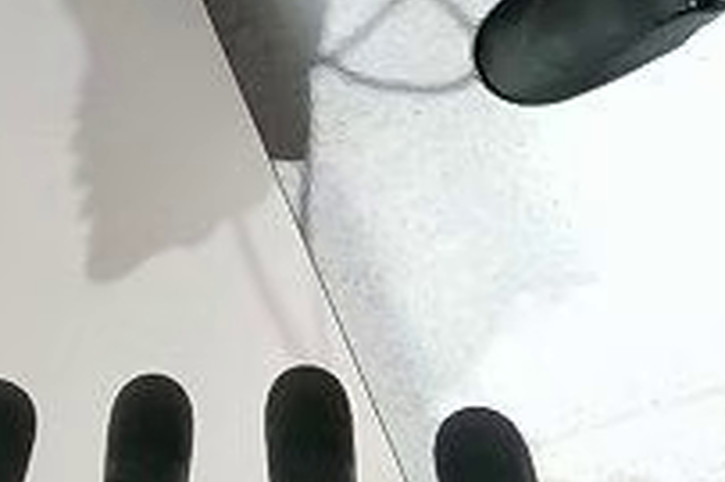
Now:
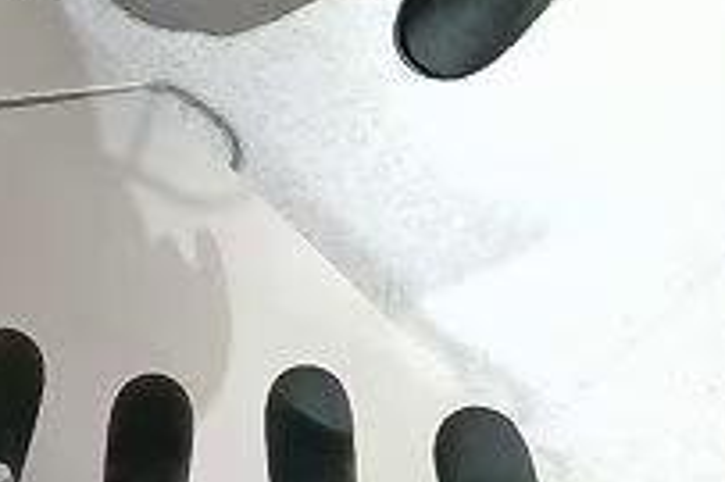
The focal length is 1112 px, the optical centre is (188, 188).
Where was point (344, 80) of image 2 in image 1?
[407, 57]
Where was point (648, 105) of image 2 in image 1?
[699, 208]
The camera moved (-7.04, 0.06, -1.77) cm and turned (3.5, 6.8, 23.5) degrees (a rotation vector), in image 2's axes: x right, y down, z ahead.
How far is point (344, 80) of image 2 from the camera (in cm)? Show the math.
Match in image 1: (407, 57)
Lens distortion: small
Without the rotation = (407, 57) rotated by (-3.5, -6.8, -23.5) degrees = (220, 77)
Disparity in x = 220 - 344 = -124 px
Pixels from centre = 220 - 188 = 32 px
Depth = (focal length * move right - pixels from centre * move ahead) / disparity = (1112 * (-7.04) - 32 * (-1.77)) / (-124) = (-7828.48 - (-56.64)) / (-124) = -7771.84 / (-124) = 62.7 cm
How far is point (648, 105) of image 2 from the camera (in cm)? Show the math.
Match in image 1: (699, 208)
Lens distortion: too large to triangulate
Estimated depth: about 61.1 cm
